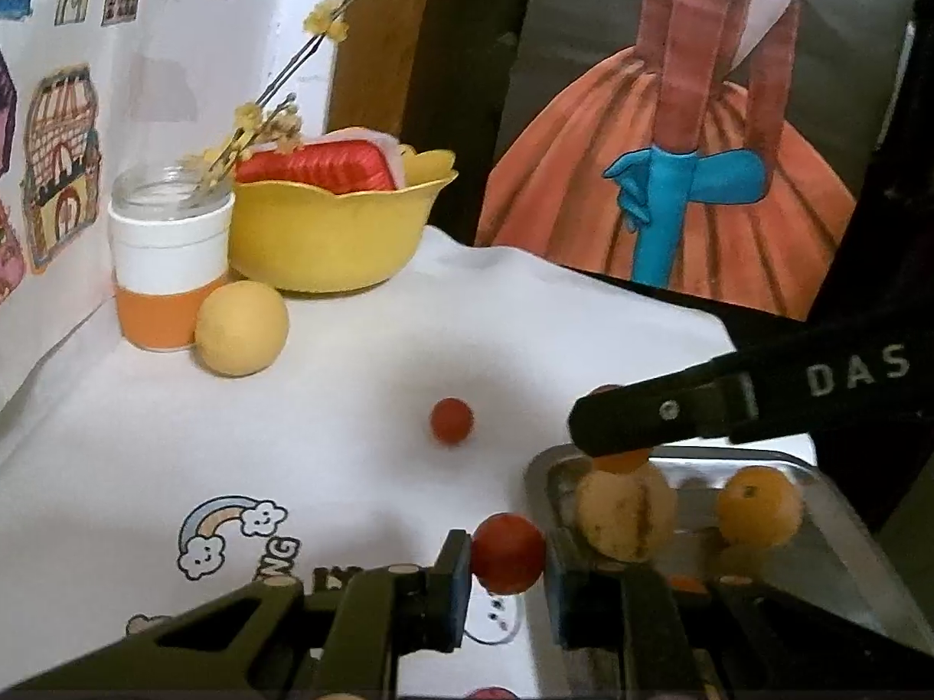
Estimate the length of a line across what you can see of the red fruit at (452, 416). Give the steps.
Actual span: about 2.6 cm
Edges: (452, 398), (452, 445)
Span in the image = 445 - 398 = 47 px
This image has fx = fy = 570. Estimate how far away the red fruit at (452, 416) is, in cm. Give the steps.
Distance = focal length * actual span / span in the image = 570 * 2.6 / 47 = 31.5 cm
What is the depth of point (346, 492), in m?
0.265
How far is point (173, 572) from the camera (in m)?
0.201
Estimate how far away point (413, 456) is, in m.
0.297
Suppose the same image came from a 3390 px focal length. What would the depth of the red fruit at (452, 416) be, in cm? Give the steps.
Distance = focal length * actual span / span in the image = 3390 * 2.6 / 47 = 187.5 cm
